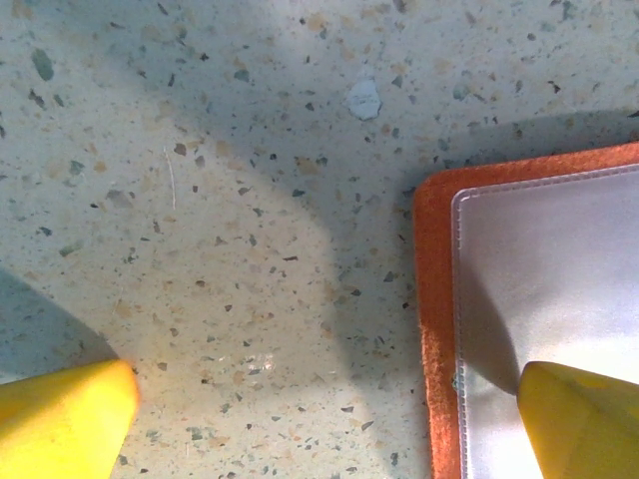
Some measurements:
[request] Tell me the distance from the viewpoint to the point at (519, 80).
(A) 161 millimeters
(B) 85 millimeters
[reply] (B)
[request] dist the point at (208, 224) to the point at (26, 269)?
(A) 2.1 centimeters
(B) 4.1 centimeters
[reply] (B)
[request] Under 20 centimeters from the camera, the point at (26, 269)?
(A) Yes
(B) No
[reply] (A)
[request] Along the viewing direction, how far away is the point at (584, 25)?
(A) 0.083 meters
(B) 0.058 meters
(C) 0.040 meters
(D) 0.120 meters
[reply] (A)
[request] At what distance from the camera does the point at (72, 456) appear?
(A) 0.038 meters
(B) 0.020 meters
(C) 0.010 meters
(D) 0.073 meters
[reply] (D)
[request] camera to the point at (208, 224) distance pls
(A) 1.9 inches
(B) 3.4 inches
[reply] (B)
